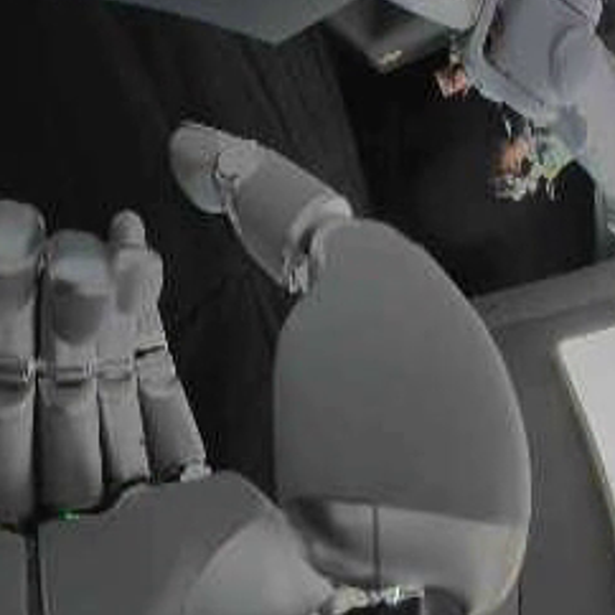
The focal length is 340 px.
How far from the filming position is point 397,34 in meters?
1.353

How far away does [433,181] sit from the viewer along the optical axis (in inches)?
114.40

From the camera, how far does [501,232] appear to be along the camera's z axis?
9.188 feet

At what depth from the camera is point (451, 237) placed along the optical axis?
305.0 cm

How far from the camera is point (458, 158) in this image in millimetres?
2719
